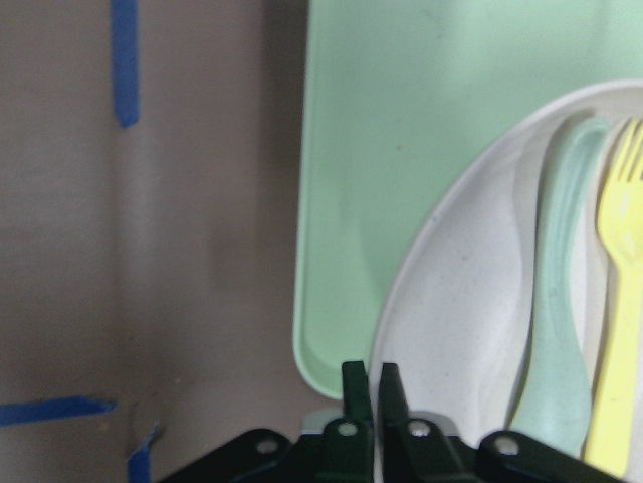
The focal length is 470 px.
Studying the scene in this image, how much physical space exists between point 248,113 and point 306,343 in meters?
0.120

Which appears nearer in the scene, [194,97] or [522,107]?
[194,97]

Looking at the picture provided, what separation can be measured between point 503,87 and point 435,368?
159 millimetres

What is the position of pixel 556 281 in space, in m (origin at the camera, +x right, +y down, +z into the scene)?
(0.086, 0.015, 0.179)

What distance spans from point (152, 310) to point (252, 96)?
0.359 feet

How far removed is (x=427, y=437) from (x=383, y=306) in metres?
0.058

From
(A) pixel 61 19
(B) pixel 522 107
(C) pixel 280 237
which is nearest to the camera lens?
(A) pixel 61 19

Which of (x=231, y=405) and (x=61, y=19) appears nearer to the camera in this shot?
(x=61, y=19)

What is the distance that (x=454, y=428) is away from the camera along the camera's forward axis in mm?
112

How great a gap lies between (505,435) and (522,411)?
0.089 m

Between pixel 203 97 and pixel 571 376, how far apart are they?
191mm

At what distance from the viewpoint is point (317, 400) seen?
0.258 metres

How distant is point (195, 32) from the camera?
0.200 m

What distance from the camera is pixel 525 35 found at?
0.248 meters

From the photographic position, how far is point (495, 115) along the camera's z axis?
252 mm

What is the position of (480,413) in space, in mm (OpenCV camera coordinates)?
(59, 68, 184)

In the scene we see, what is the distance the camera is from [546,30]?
25.1cm

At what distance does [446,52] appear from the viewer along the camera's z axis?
9.30 inches

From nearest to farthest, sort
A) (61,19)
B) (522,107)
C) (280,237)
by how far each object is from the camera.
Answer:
(61,19) → (280,237) → (522,107)

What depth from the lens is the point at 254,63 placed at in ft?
0.691

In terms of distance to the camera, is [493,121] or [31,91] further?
[493,121]

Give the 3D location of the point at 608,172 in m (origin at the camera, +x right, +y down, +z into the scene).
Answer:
(0.105, -0.026, 0.176)

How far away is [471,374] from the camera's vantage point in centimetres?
18.2
